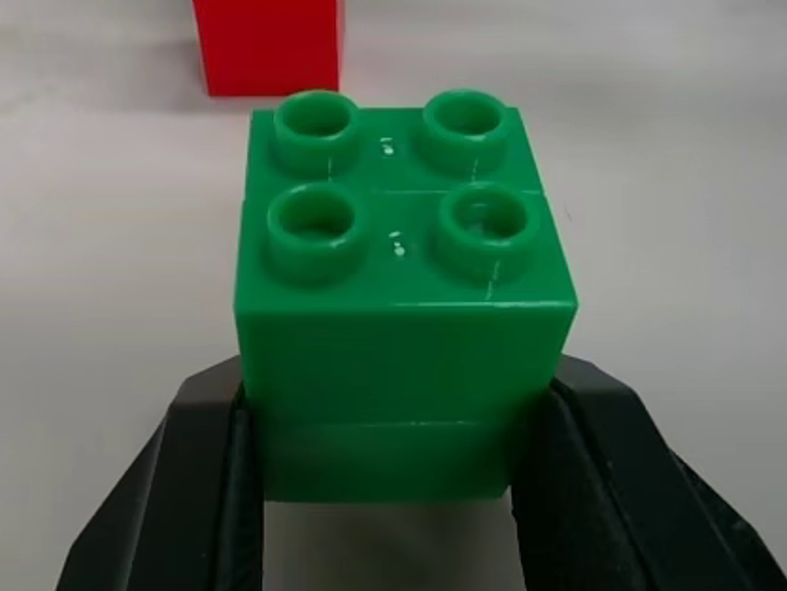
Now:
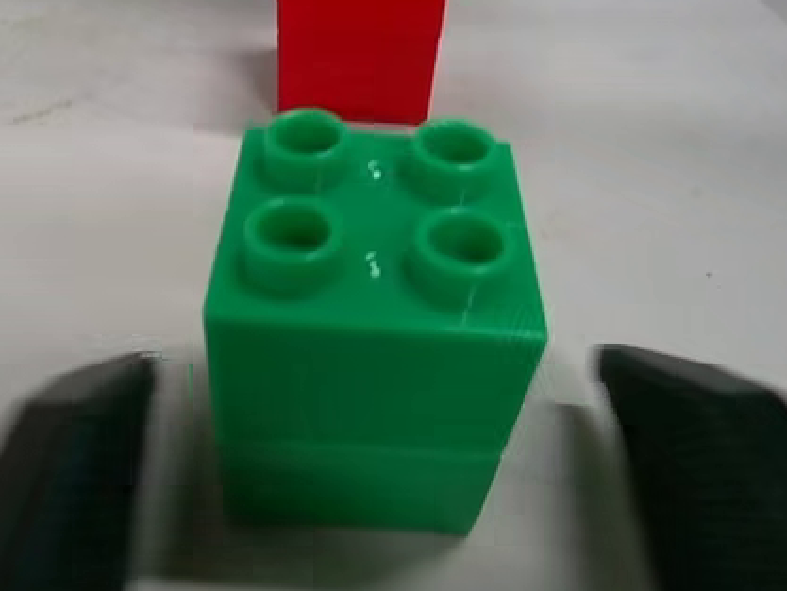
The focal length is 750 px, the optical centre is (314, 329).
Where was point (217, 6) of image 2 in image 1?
[176, 0]
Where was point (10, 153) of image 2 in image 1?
out of view
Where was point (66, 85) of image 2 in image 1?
[34, 78]
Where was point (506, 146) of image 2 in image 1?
moved
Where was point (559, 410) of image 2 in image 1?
hidden
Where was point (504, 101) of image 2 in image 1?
[426, 71]
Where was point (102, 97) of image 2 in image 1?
[64, 87]
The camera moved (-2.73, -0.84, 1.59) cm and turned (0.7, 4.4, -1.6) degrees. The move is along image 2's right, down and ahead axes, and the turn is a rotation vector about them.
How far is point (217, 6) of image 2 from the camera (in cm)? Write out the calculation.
Match in image 1: (176, 0)
Lens distortion: small
With the camera's turn undone = (176, 0) rotated by (-0.7, -4.4, 1.6) degrees = (126, 1)
Parallax in x = 126 − 217 = -91 px
Pixels from centre = 126 − 314 = -188 px
Depth = (focal length × move right − pixels from centre × move ahead) / parallax = (750 × (-2.73) − (-188) × 1.59) / (-91) = (-2047.5 − (-298.92)) / (-91) = -1748.58 / (-91) = 19.2 cm
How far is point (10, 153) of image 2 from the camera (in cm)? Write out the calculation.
Match in image 1: out of view, so can't triangulate
Depth ≈ 14.8 cm
